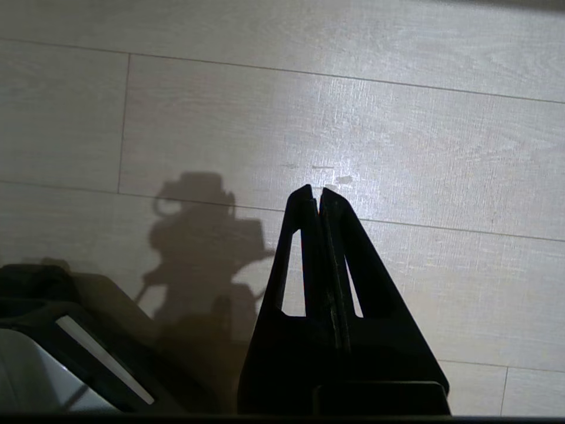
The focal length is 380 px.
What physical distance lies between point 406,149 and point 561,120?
234 mm

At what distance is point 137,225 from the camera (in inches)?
22.00

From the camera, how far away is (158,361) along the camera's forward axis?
573 mm

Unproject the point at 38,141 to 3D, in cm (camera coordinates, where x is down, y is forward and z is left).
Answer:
(-10.3, 55.1, 35.3)

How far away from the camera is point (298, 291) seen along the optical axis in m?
0.556

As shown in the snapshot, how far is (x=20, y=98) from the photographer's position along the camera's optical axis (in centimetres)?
54.6

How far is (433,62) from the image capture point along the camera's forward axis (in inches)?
21.31

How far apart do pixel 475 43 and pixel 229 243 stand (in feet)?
1.509

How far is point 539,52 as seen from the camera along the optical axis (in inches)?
21.22

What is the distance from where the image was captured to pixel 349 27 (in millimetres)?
539

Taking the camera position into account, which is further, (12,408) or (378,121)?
(378,121)

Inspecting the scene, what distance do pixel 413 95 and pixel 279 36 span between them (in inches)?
8.26

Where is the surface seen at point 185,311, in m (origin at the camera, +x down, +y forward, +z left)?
(0.148, 0.568, 0.145)

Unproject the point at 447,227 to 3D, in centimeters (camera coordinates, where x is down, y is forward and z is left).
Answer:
(2.3, 55.8, -24.5)

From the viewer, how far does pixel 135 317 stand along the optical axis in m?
0.568

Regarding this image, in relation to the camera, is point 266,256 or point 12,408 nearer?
point 12,408

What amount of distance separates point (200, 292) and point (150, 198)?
155 millimetres

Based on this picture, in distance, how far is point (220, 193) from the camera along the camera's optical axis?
0.555 m

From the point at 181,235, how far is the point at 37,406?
0.280 m

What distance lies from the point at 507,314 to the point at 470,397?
0.141 meters
